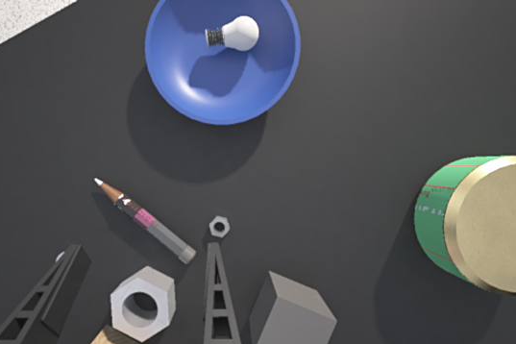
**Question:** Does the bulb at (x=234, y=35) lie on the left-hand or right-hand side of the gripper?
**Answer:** right

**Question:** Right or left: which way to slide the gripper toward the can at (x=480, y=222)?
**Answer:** right

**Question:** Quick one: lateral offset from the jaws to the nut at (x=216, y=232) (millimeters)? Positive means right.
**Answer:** 29

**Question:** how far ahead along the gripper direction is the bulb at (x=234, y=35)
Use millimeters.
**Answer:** 118

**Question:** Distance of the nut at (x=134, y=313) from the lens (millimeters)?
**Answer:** 189

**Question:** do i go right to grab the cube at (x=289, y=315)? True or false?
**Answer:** True

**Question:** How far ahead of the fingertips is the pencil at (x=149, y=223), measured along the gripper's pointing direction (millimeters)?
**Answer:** 51

